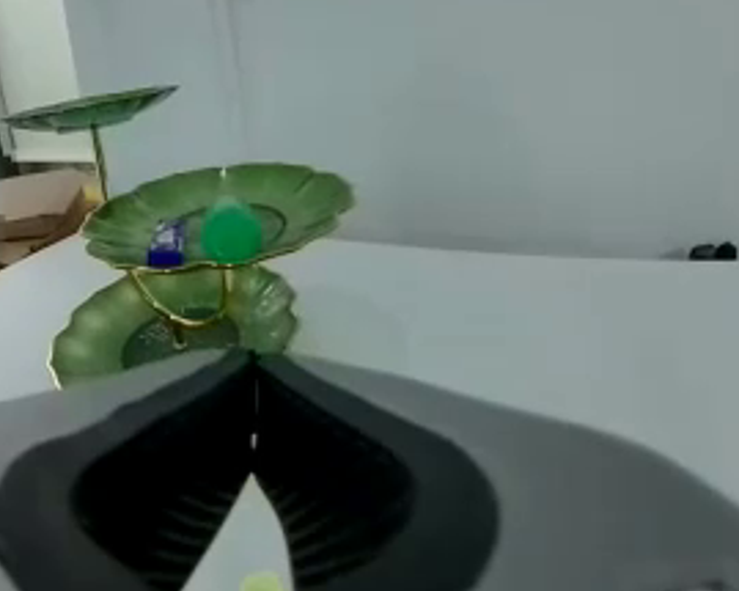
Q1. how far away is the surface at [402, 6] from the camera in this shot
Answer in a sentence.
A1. The surface at [402, 6] lies at roughly 51.3 centimetres from the camera.

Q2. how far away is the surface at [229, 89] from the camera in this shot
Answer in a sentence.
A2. The surface at [229, 89] lies at roughly 61.7 centimetres from the camera.

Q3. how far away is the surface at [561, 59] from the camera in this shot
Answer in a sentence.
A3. The surface at [561, 59] lies at roughly 52.9 centimetres from the camera.

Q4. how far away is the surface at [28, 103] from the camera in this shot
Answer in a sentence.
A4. The surface at [28, 103] lies at roughly 103.3 centimetres from the camera.

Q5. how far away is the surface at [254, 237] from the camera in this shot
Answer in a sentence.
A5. The surface at [254, 237] lies at roughly 23.4 centimetres from the camera.

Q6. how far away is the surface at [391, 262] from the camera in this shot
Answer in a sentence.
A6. The surface at [391, 262] lies at roughly 56.6 centimetres from the camera.

